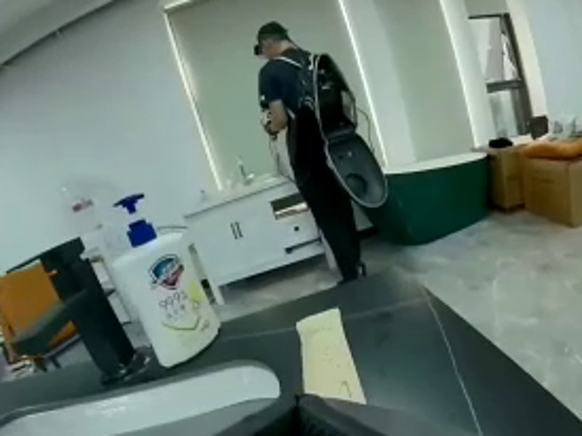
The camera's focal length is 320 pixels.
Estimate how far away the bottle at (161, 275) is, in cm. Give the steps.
Physical size ≈ 9.0 cm
Edges: (122, 295), (191, 261)
Size in pixels = √((191 - 122)² + (295 - 261)²) = 77 px
Distance = focal length × physical size / size in pixels = 320 × 9.0 / 77 = 37.4 cm
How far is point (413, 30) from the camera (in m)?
2.653
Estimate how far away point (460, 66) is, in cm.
277.0
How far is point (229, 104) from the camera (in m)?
2.691
